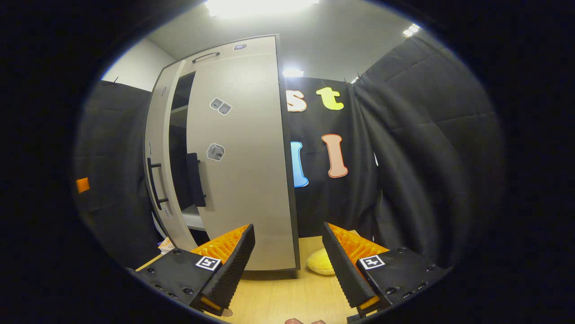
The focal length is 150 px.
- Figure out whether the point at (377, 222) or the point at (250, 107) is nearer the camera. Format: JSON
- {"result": "point at (250, 107)"}
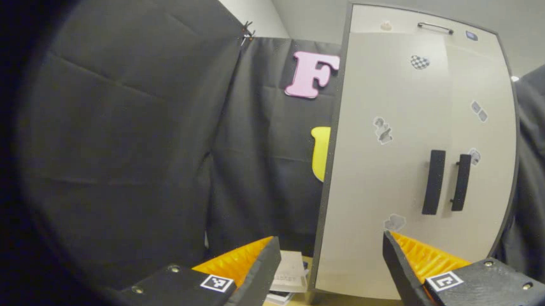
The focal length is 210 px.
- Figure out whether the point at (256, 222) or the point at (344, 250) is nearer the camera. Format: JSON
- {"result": "point at (344, 250)"}
